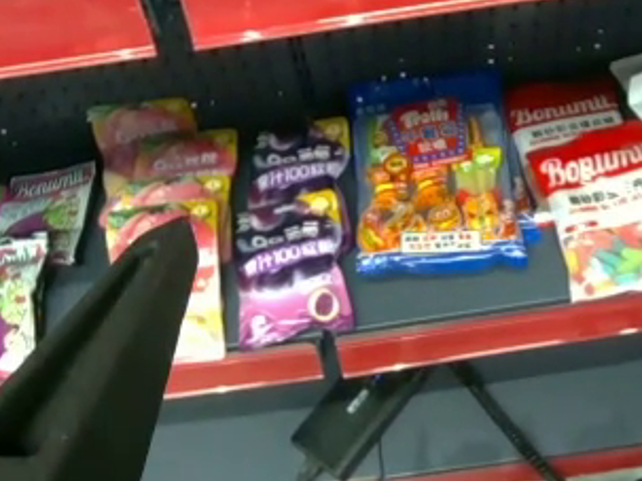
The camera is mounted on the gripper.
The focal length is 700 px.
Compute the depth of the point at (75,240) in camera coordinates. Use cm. 74.1
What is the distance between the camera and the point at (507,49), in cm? 71.7
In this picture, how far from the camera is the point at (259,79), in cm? 74.3
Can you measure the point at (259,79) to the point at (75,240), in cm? 25.1
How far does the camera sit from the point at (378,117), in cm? 70.4
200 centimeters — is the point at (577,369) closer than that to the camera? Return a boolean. True
